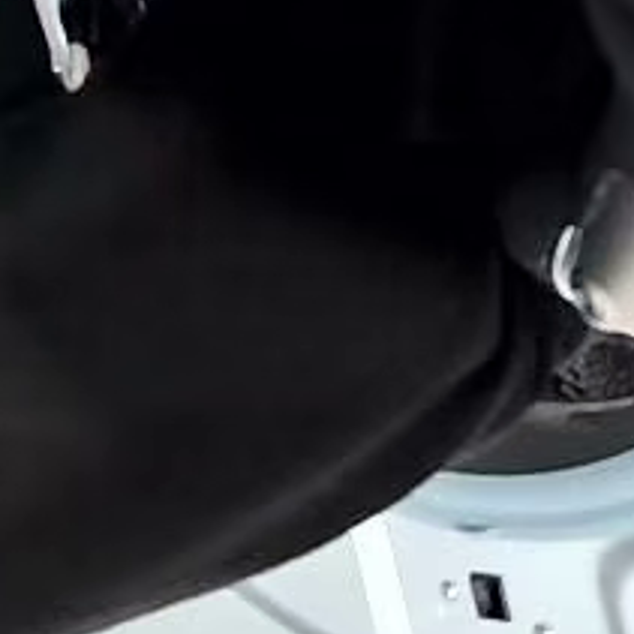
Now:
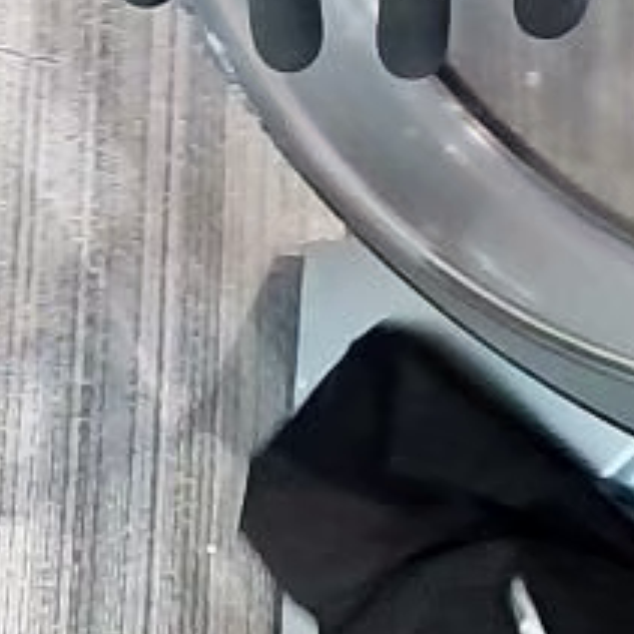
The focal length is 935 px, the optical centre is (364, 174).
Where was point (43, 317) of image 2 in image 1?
out of view
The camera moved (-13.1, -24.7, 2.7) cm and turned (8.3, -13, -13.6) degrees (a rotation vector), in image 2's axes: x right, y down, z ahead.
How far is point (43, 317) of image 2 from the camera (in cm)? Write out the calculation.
Match in image 1: out of view, so can't triangulate
Depth by eye ~ 51.4 cm
